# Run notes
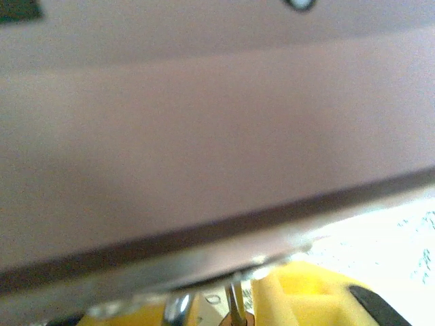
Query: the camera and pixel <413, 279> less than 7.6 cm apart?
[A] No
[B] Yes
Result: A
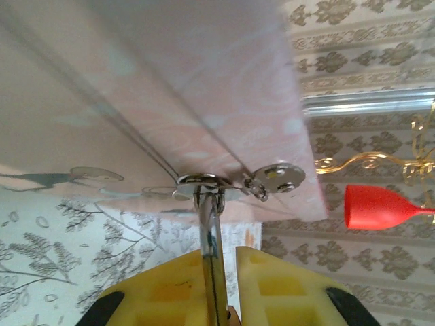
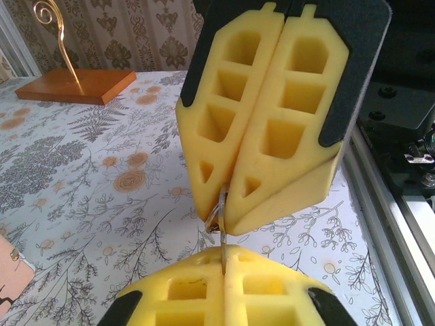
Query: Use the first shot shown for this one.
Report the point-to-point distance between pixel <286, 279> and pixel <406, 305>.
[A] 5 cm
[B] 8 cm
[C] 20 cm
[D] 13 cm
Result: B
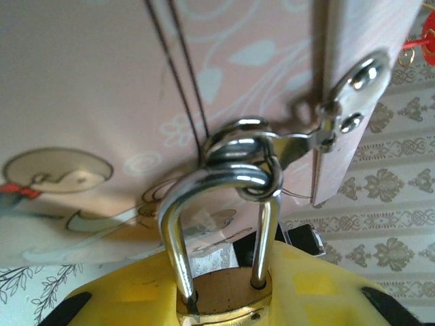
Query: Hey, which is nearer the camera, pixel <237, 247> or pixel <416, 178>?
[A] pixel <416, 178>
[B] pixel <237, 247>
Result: B
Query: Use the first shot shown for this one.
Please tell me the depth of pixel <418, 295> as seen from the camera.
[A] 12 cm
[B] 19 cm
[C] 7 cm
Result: A
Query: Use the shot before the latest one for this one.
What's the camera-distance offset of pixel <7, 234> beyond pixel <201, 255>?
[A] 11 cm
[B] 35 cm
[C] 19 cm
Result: C
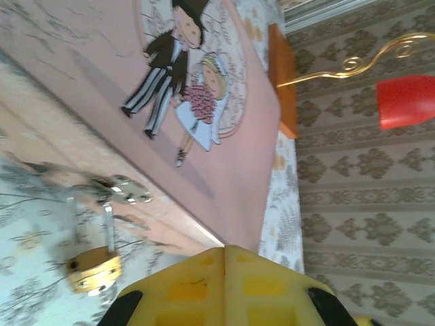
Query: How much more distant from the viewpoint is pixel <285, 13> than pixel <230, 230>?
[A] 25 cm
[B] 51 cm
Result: B
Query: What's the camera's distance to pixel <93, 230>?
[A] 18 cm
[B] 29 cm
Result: A
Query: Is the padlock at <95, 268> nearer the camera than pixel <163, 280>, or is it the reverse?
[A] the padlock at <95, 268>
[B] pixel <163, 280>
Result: B
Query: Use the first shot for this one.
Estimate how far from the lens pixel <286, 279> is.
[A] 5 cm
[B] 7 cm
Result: B
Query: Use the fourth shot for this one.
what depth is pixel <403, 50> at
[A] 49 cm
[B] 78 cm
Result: A
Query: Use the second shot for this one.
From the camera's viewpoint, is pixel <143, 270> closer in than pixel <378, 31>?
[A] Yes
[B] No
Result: A
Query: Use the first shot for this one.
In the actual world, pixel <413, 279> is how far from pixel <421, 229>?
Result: 2 cm.
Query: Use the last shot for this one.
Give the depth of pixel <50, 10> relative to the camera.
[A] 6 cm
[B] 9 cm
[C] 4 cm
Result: B
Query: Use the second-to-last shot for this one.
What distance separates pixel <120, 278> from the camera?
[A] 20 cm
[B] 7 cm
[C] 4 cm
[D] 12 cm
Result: B
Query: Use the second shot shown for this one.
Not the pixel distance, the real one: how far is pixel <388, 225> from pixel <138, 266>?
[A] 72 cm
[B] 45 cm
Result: B
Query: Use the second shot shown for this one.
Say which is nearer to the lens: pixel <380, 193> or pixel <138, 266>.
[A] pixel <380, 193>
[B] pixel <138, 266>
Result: B
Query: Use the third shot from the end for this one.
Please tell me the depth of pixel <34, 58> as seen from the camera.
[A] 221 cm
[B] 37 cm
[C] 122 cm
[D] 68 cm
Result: D
